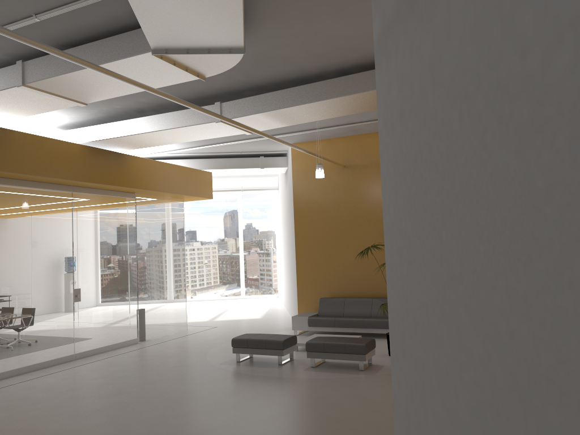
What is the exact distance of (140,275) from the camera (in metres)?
11.1

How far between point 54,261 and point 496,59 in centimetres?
877

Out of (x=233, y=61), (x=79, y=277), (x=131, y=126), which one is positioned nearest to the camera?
(x=233, y=61)

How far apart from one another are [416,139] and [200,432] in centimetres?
388

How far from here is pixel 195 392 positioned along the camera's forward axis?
6.89 m

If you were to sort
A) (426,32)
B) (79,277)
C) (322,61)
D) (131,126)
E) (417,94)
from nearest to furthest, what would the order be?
(426,32) → (417,94) → (322,61) → (131,126) → (79,277)

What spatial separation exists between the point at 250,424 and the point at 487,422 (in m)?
3.58

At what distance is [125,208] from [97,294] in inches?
76.4

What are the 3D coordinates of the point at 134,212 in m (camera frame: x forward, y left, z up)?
(11.10, 3.43, 0.11)

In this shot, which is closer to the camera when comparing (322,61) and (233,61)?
(233,61)

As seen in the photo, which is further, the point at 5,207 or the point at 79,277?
the point at 79,277

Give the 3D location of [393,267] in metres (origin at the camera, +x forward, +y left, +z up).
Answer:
(4.00, -0.82, -0.39)

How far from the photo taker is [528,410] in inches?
82.9

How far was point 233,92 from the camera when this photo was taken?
823 cm

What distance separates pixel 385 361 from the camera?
8237 mm

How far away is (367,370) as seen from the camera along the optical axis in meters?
7.72

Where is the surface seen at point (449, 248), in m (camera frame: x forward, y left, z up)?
(2.87, -0.91, -0.18)

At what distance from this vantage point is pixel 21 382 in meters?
7.84

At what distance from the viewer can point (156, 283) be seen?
11588mm

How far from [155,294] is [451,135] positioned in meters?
9.87

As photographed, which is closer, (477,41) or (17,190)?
(477,41)

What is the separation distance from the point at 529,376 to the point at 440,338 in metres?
0.97

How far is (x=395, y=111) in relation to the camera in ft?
12.5
